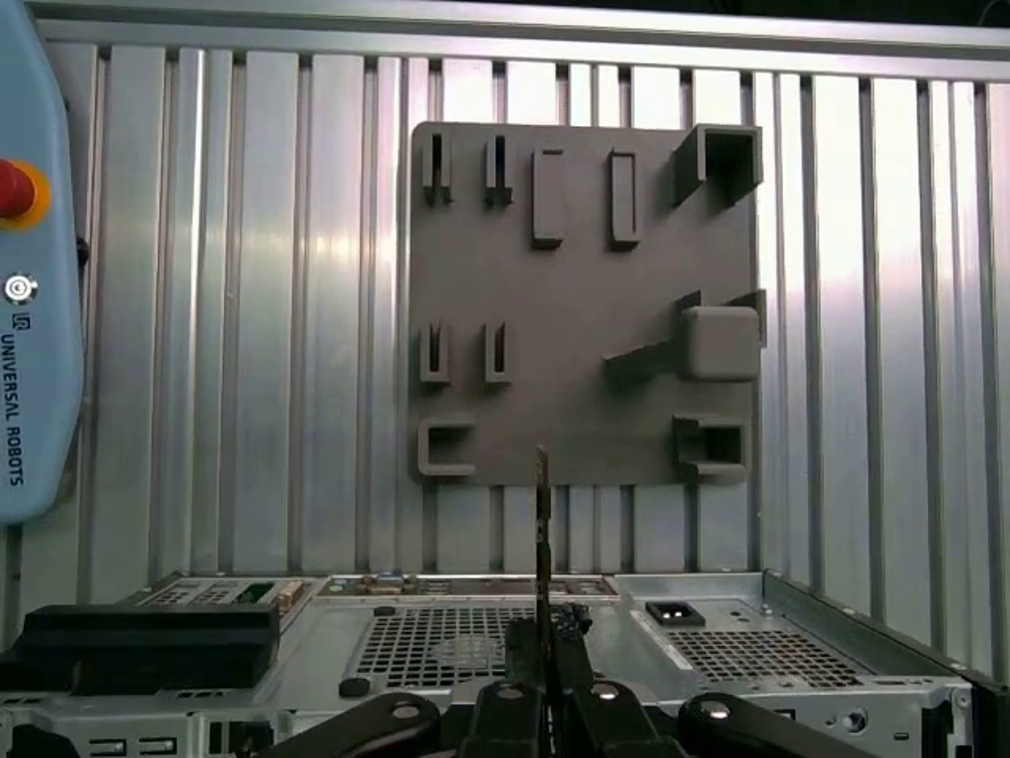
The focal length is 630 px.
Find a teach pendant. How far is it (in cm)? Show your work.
Pixel: (30, 269)
Edge pixels: (41, 43), (41, 514)
Size in pixels = 514 - 43 = 471 px
Actual size ≈ 25.3 cm
Depth = focal length × actual size / size in pixels = 630 × 25.3 / 471 = 33.8 cm
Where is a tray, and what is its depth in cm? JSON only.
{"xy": [584, 318], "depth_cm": 37.4}
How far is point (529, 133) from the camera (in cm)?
37.6
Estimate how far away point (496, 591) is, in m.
0.33
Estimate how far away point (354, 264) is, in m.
0.37
